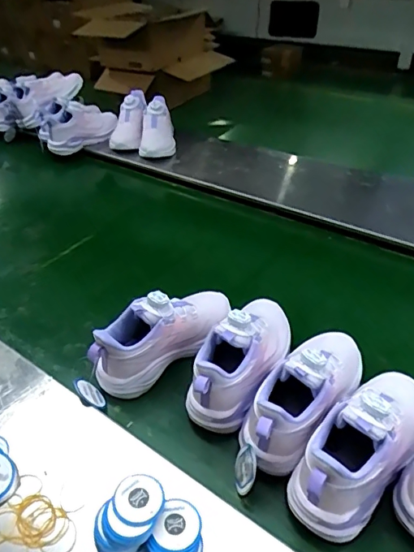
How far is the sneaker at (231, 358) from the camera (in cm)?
60.6
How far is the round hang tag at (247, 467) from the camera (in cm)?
50.4
